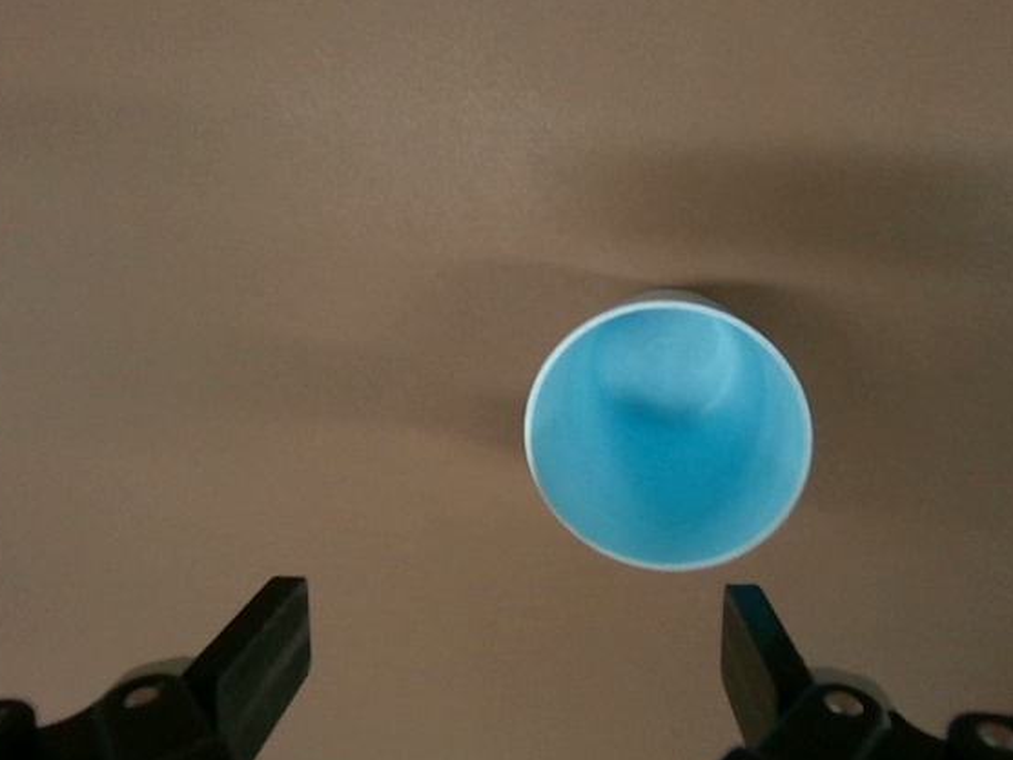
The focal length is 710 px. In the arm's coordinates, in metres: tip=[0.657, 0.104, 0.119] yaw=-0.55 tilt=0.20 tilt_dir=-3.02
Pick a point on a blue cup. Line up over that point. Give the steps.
Blue cup: pixel (667, 421)
Going straight down, the gripper lands at: (583, 440)
Gap right in the image ≈ 0.033 m
Gap up in the image ≈ 0.010 m
Image right, in the arm's axes = (cos(yaw), sin(yaw)) = (cos(-0.55), sin(-0.55)) = (0.853, -0.523)
Image up, in the arm's axes = (-sin(yaw), cos(yaw)) = (0.523, 0.853)
Move = gap right * image right + gap up * image up = 0.033 * (0.853, -0.523) + 0.010 * (0.523, 0.853) = (0.033, -0.009) m
New position = tip + move = (0.657, 0.104) + (0.033, -0.009) = (0.690, 0.095) m
Distance to move = sqrt(0.033^2 + (-0.009)^2) = 0.034 m
Lined up already (within 0.02 m)? 0.034 >= 0.02, so no
